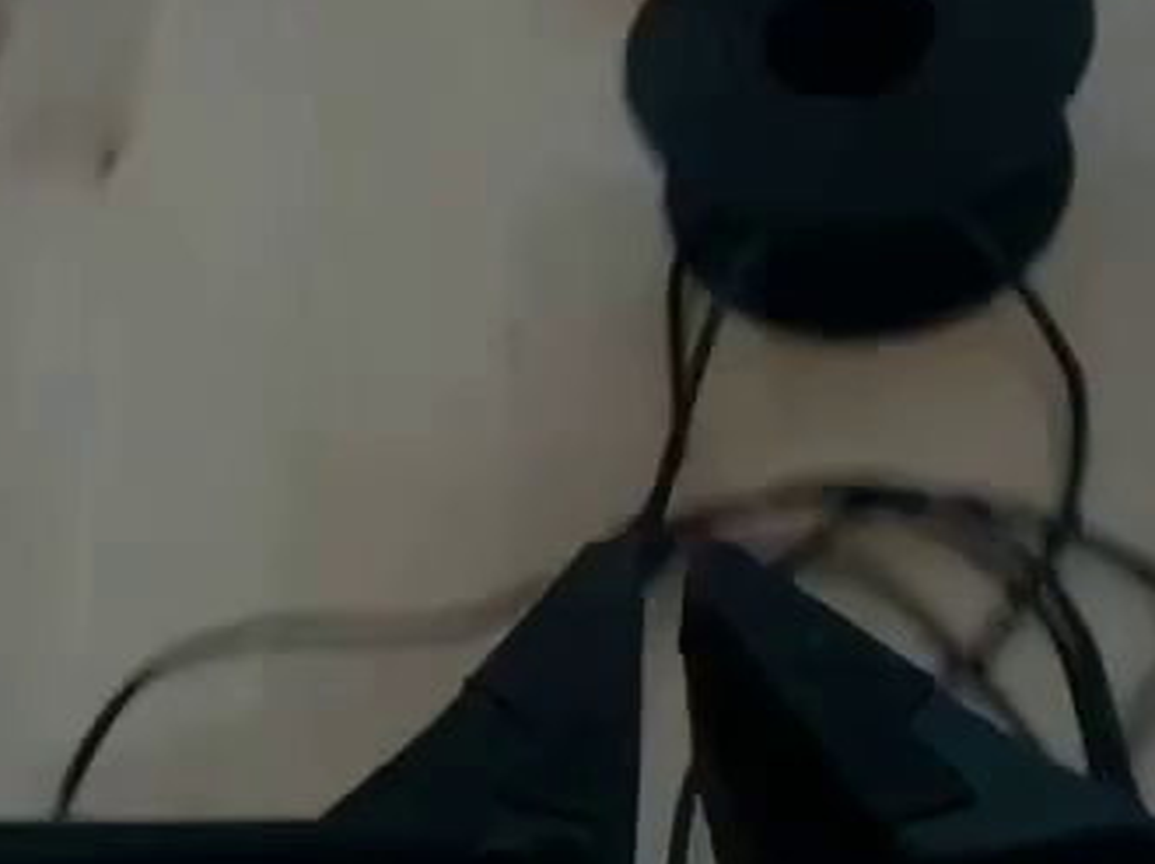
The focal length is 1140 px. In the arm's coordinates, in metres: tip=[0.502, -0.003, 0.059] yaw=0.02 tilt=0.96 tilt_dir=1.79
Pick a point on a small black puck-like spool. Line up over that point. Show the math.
Small black puck-like spool: at (866, 33)
Going straight down, the gripper lands at: (746, 745)
Error right in the image ≈ 0.032 m
Error up in the image ≈ 0.096 m
Image right, in the arm's axes = (cos(yaw), sin(yaw)) = (cos(0.02), sin(0.02)) = (1.000, 0.020)
Image up, in the arm's axes = (-sin(yaw), cos(yaw)) = (-0.020, 1.000)
Move = error right × image right + error up × image up = 0.032 × (1.000, 0.020) + 0.096 × (-0.020, 1.000) = (0.030, 0.097) m
Goal = tip + move = (0.502, -0.003) + (0.030, 0.097) = (0.532, 0.094) m
Distance to move = √(0.030² + 0.097²) = 0.102 m
Lined up to begin with (within 0.02 m)? 0.102 ≥ 0.02, so no
